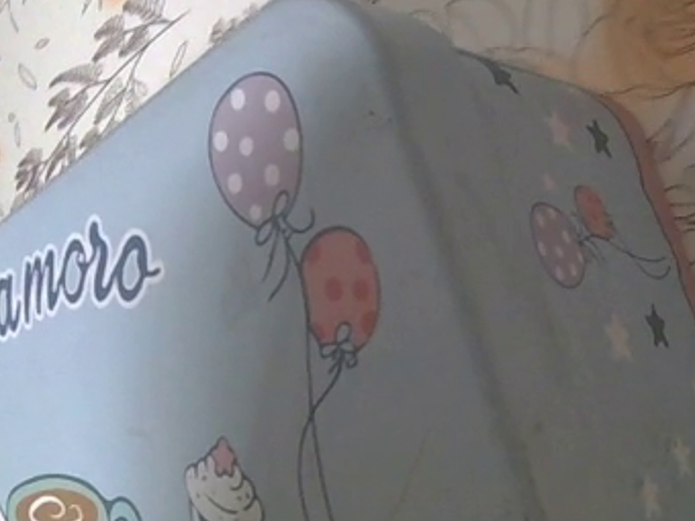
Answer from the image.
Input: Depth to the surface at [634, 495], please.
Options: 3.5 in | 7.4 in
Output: 3.5 in
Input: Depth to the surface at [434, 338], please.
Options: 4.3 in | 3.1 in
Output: 3.1 in
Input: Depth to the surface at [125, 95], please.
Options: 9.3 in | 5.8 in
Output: 9.3 in
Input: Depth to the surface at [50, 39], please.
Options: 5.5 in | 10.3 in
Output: 10.3 in
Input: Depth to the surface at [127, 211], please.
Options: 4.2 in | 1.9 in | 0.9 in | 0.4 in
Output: 4.2 in
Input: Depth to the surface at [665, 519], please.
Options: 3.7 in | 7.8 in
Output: 3.7 in
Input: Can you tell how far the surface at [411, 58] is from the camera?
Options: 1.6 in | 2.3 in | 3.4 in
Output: 3.4 in
